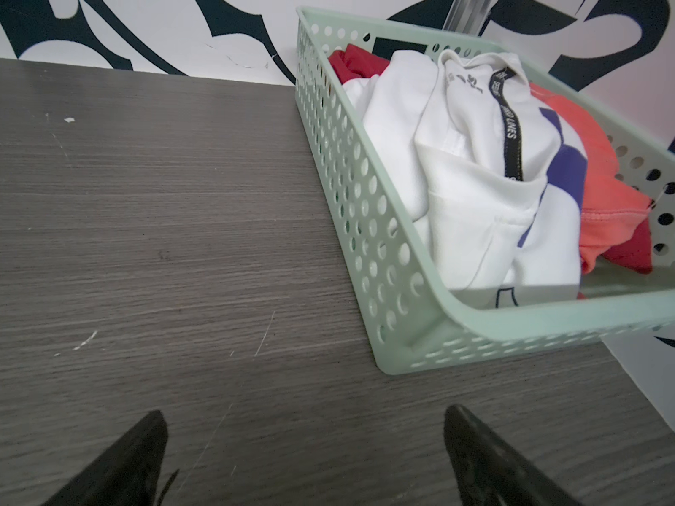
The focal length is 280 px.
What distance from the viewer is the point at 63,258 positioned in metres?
0.157

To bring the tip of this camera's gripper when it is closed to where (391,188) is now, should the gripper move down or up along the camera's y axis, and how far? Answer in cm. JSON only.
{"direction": "up", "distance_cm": 7.9}

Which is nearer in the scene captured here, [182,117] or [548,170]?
[548,170]

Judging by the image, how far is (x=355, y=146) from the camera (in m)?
0.174

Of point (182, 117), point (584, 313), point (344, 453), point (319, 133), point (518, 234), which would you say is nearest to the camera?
point (584, 313)

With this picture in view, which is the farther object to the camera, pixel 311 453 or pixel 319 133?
pixel 319 133

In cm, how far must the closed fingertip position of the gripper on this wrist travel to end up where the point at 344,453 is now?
5.8

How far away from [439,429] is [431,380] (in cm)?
2.4

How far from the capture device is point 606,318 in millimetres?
114

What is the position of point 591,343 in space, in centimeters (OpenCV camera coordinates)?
(17.4, 5.9, 21.4)

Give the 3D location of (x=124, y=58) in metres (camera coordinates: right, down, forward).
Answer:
(-0.255, -0.217, 0.317)

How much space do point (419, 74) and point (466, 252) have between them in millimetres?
142

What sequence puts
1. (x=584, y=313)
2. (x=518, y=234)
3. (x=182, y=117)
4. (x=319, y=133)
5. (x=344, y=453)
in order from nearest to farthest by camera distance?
(x=584, y=313) → (x=344, y=453) → (x=518, y=234) → (x=319, y=133) → (x=182, y=117)

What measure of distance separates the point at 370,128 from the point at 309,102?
0.393ft

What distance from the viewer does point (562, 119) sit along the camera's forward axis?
19.9 cm

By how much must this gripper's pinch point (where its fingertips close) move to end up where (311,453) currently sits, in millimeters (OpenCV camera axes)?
(-2, 37, 38)

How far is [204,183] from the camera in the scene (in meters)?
0.224

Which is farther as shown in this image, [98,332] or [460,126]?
[460,126]

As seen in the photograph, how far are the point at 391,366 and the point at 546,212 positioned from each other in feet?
0.377

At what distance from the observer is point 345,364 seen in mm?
161

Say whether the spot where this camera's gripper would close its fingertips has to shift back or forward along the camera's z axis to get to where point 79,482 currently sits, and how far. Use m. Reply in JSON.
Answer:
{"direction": "back", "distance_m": 0.038}

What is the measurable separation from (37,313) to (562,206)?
28.8 cm

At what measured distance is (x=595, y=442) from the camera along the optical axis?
0.170 m

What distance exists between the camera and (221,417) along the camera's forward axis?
130 millimetres

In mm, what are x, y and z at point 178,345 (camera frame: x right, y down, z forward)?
(-86, 47, 145)

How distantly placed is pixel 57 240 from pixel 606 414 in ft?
1.151

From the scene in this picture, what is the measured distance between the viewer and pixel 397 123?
0.570 ft
